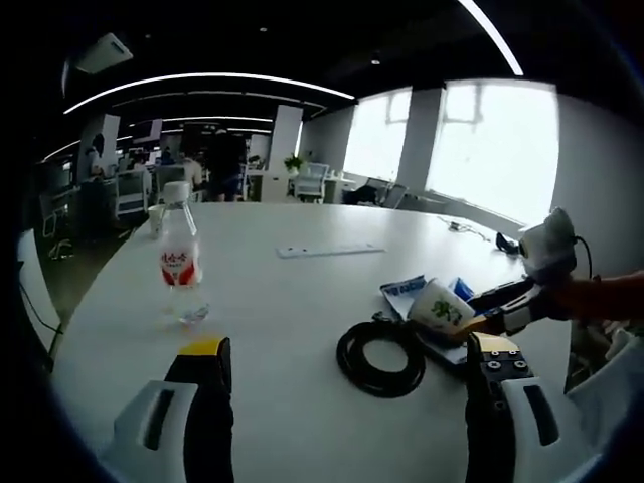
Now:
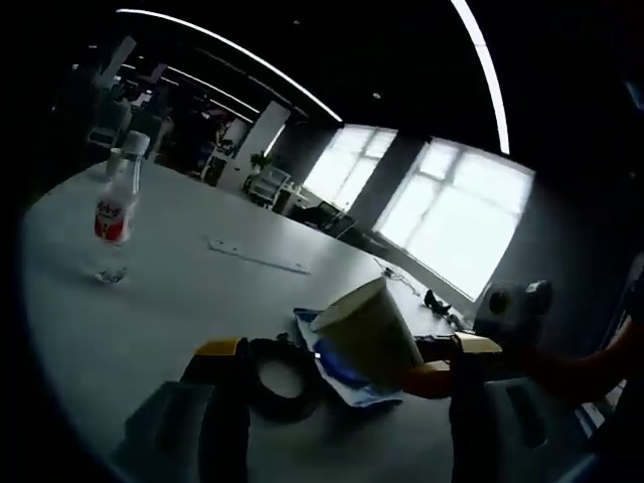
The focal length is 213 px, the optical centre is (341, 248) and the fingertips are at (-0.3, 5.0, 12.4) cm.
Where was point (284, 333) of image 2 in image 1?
[378, 312]
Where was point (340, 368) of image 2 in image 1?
[434, 333]
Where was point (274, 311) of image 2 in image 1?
[363, 294]
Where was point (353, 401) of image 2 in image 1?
[457, 360]
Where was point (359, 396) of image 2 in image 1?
[461, 354]
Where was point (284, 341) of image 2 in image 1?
[380, 320]
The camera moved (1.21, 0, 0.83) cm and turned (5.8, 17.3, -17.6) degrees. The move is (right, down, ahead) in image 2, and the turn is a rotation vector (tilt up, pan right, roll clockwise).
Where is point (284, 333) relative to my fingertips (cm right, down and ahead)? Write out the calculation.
Match in image 1: (378, 312)
Lens distortion: small
With the camera's turn undone = (378, 312) rotated by (-5.8, -17.3, 17.6) degrees = (289, 335)
Parallax in x = 289 - 284 = 5 px, too small to triangulate
Depth ≈ 27.5 cm
Right of the camera ≈ -8.1 cm
Down from the camera ≈ 12.0 cm
Offset = (right, down, depth) - fingertips = (-8.1, 12.0, 27.5) - (-0.3, 5.0, 12.4) = (-7.8, 7.0, 15.1) cm
Between the fingers? no
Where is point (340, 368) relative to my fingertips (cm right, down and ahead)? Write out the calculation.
Match in image 1: (434, 333)
Lens distortion: too large to triangulate
Depth ≈ 27.6 cm
Right of the camera ≈ -0.2 cm
Down from the camera ≈ 17.6 cm
Offset = (right, down, depth) - fingertips = (-0.2, 17.6, 27.6) - (-0.3, 5.0, 12.4) = (0.1, 12.6, 15.2) cm
Between the fingers? no
